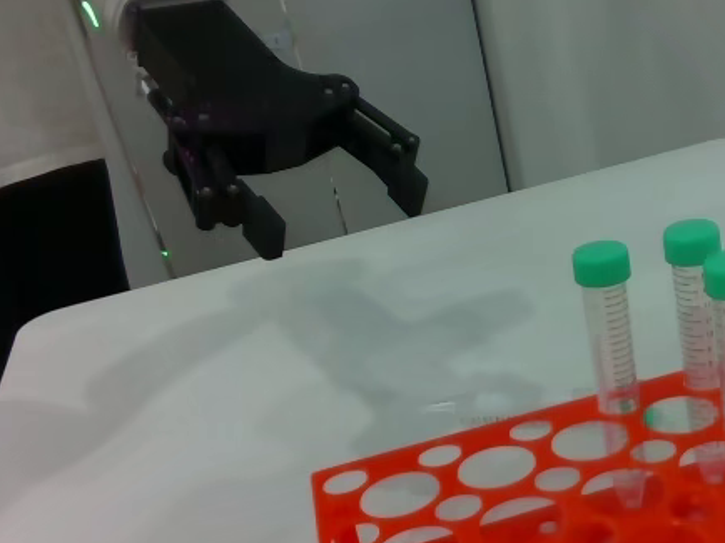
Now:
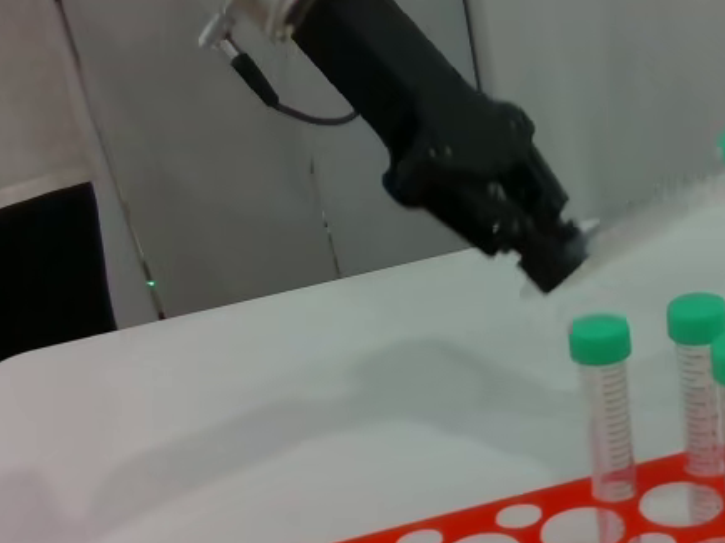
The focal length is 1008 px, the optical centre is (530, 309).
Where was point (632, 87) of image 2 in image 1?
[633, 41]
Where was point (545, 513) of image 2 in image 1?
[555, 427]
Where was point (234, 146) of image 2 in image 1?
hidden
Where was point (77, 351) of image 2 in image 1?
[106, 304]
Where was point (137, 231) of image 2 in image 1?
[149, 199]
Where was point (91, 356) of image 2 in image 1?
[119, 308]
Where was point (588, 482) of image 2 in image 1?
[595, 398]
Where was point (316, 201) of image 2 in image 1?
[323, 165]
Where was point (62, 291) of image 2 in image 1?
[81, 256]
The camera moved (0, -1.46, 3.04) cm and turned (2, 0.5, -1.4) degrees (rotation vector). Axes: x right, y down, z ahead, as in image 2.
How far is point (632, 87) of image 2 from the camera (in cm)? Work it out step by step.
In image 1: (633, 41)
Lens distortion: small
With the camera's turn undone = (633, 41) rotated by (-2, -0.5, 1.4) degrees = (629, 81)
Disparity in y = 81 − 87 = -6 px, too small to triangulate
Estimated depth ≈ 131.8 cm
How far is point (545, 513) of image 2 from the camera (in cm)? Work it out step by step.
In image 1: (555, 427)
Lens distortion: small
With the camera's turn undone = (555, 427) rotated by (-2, -0.5, 1.4) degrees = (543, 463)
Disparity in y = 463 − 513 = -50 px
Pixels from centre = 463 − 309 = 154 px
Depth = (focal length × move down − pixels from centre × move ahead) / disparity = (1008 × (-1.46) − 154 × 3.04) / (-50) = (-1471.68 − 468.16) / (-50) = -1939.84 / (-50) = 38.8 cm
